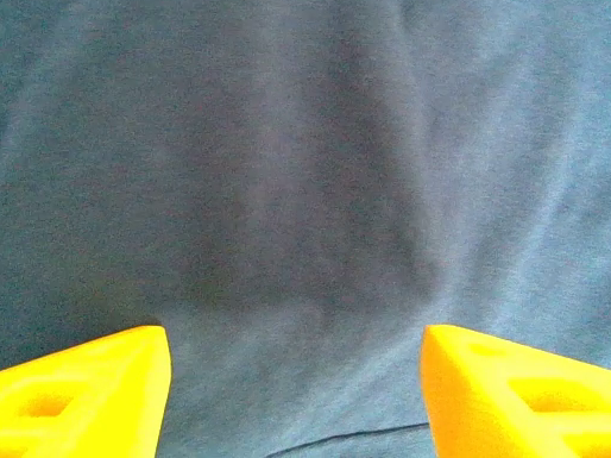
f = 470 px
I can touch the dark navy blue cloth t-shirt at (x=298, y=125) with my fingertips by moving 1 millimeter right, 40 millimeters up and 20 millimeters forward.
